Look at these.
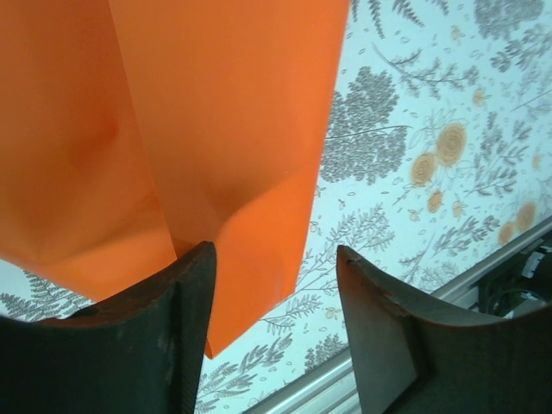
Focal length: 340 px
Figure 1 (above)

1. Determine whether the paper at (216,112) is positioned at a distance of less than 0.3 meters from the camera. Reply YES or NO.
YES
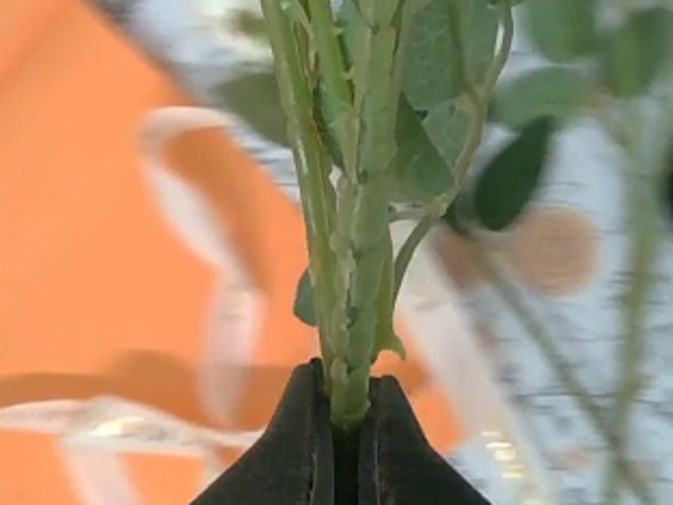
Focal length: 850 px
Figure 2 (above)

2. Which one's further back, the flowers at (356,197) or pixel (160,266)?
Pixel (160,266)
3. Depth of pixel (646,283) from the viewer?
0.359 meters
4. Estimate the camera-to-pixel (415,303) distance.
0.377 meters
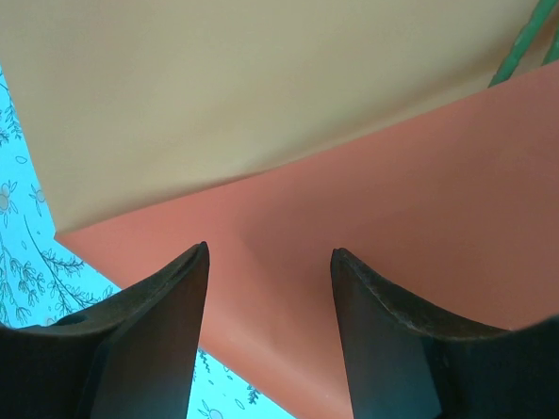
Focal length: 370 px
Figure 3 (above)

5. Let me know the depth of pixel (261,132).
0.173 meters
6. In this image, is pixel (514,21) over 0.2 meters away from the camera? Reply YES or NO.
NO
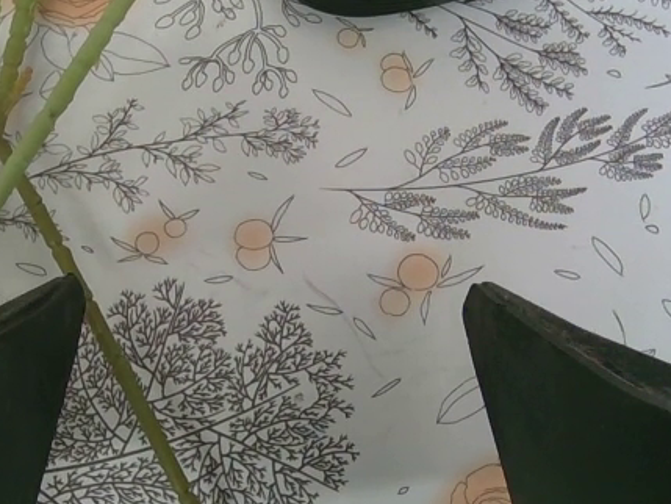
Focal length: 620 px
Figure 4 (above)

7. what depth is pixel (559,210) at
0.187 meters
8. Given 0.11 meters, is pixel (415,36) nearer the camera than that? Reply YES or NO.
NO
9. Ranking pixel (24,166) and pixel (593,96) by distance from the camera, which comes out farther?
Pixel (593,96)
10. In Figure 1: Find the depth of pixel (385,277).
0.101 meters
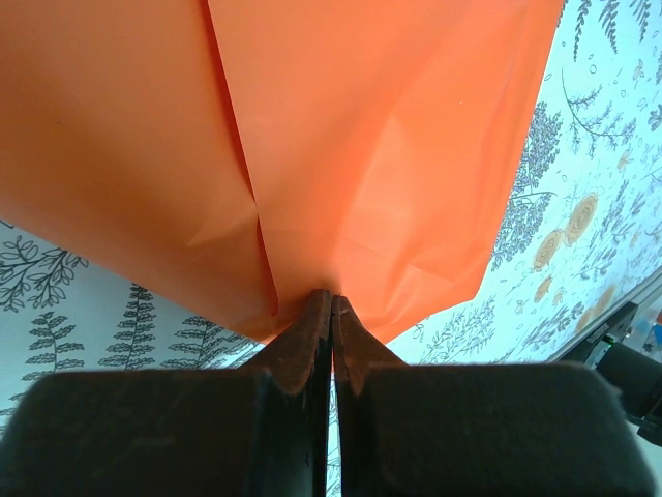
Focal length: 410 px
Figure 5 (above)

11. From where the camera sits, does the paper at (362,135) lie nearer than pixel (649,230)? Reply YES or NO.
YES
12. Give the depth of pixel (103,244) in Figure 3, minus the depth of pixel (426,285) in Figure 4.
0.041 meters
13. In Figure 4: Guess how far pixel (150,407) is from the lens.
0.162 meters
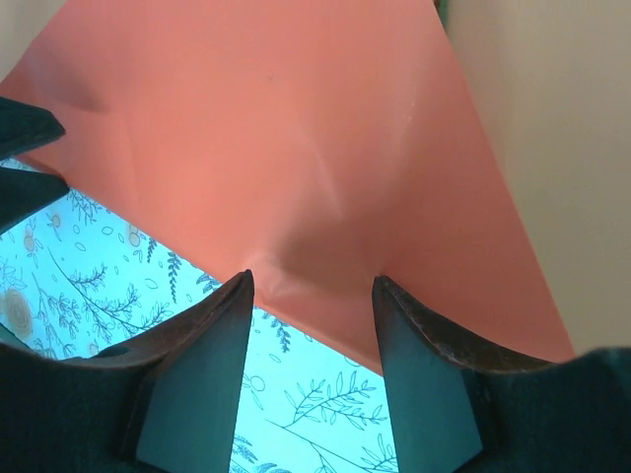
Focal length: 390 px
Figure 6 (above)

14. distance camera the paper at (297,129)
0.154 meters
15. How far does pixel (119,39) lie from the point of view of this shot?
0.193 meters
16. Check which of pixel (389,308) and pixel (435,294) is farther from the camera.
Pixel (435,294)
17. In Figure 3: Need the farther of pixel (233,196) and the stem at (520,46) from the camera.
Pixel (233,196)
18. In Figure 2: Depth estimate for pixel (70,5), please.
0.402 meters
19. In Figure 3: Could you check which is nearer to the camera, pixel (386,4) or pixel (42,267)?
Pixel (386,4)
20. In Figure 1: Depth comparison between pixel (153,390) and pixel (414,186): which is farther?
Pixel (414,186)
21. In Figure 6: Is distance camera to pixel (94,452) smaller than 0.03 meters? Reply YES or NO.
NO
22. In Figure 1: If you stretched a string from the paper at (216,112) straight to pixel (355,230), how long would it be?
0.170 meters
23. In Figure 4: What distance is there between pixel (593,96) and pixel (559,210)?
0.040 meters
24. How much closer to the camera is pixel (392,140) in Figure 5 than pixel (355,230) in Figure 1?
0.141 meters
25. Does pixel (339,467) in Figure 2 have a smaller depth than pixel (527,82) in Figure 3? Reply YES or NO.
YES
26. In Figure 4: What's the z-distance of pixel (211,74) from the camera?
0.184 meters
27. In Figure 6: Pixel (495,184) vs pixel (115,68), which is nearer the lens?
Pixel (495,184)
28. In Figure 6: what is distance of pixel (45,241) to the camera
0.265 meters
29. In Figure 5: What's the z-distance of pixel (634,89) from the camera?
0.246 meters
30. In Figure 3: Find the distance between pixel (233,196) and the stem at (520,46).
0.127 meters
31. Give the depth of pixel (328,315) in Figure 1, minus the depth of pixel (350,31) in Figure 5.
0.177 meters
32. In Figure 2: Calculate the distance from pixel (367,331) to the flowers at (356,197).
0.022 meters
